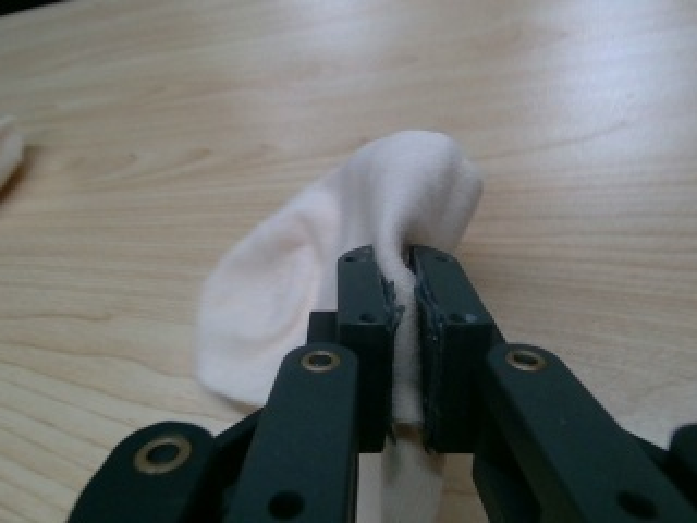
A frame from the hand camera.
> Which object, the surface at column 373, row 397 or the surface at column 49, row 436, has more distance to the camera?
surface at column 49, row 436
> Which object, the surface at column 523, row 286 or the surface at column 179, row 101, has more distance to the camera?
surface at column 179, row 101
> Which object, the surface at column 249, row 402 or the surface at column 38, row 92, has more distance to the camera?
surface at column 38, row 92
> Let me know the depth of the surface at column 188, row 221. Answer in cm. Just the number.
21.0
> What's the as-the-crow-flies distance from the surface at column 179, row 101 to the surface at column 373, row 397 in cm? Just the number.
25.5
